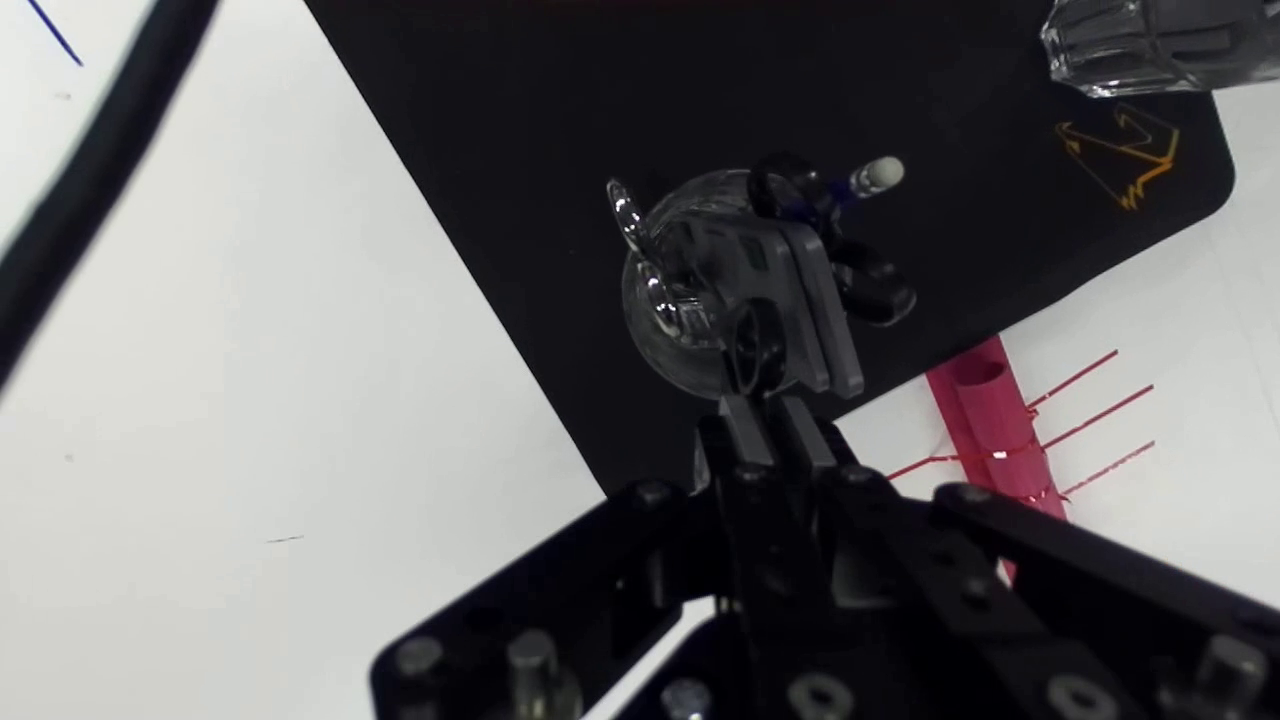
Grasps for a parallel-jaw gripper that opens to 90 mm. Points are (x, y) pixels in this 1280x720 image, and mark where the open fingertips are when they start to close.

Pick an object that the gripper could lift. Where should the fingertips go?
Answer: [[939, 443], [1039, 403]]

